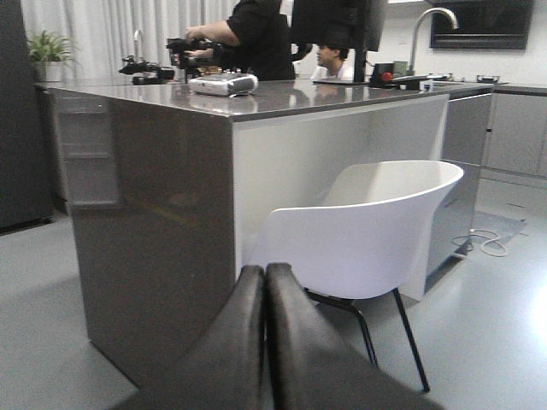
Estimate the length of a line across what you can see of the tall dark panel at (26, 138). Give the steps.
Real size ≈ 110.1 cm
Opposite edges: (26, 38), (26, 226)
Apparent size = 226 - 38 = 188 px
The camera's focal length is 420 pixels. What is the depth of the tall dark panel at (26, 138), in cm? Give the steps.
Depth = focal length · real size / apparent size = 420 · 110.1 / 188 = 246.0 cm
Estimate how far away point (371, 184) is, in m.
1.41
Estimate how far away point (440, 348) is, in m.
1.59
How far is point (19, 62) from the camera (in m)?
2.32
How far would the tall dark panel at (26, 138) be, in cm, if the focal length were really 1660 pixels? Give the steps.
Depth = focal length · real size / apparent size = 1660 · 110.1 / 188 = 972.2 cm
